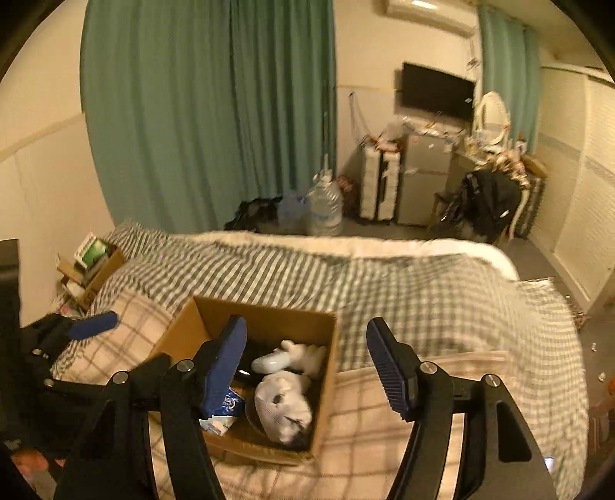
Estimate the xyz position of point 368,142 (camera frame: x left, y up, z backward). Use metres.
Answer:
(-0.507, 0.947, -1.749)

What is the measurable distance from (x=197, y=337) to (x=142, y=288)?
161 millimetres

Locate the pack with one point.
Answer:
(223,414)

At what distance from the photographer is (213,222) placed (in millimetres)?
1738

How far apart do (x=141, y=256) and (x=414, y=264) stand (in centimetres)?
61.7

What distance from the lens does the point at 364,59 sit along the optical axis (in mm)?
1462

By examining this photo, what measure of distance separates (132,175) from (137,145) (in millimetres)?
155

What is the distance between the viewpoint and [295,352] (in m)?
0.319

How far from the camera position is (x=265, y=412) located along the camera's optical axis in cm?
20.5

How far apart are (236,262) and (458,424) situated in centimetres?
49.0

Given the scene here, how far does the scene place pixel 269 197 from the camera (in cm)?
237.6

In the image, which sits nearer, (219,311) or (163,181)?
(219,311)

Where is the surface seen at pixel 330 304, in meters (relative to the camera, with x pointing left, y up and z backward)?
(-0.042, -0.083, -0.416)

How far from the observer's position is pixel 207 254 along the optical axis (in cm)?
50.5

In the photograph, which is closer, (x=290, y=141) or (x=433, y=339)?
(x=433, y=339)

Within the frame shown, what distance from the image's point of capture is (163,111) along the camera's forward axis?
94.1cm

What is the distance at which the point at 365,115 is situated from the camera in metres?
1.768

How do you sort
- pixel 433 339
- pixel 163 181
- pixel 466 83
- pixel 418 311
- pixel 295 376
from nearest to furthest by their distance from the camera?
pixel 295 376, pixel 433 339, pixel 418 311, pixel 163 181, pixel 466 83

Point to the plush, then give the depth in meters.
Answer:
(286, 403), 0.207 meters
